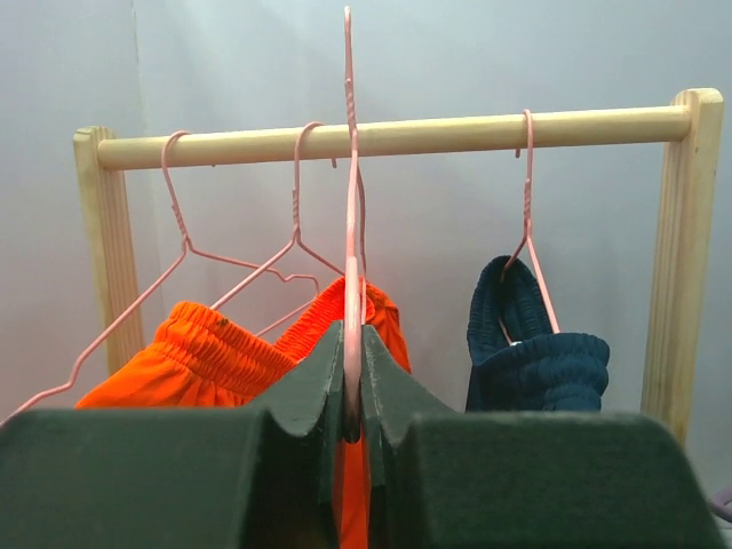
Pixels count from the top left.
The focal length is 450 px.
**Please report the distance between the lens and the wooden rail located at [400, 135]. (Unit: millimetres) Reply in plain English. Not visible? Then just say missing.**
Somewhere near 378 millimetres.

